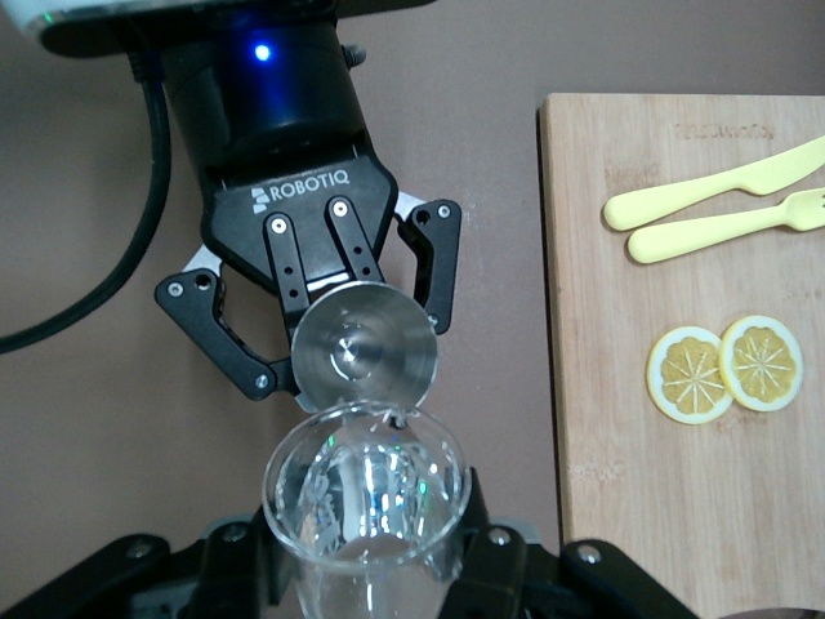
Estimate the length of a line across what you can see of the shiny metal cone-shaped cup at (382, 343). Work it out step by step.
Actual span: about 4.4 cm
Edge pixels: (292, 348), (436, 341)
Span in the image = sqrt((436 - 292)^2 + (348 - 341)^2) = 144 px
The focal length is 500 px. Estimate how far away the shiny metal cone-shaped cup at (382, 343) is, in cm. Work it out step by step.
Depth = focal length * actual span / span in the image = 500 * 4.4 / 144 = 15.3 cm
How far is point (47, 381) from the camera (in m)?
0.29
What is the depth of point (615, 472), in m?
0.30
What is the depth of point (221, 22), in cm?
13.9
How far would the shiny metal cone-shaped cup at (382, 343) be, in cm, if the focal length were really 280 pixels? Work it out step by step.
Depth = focal length * actual span / span in the image = 280 * 4.4 / 144 = 8.6 cm
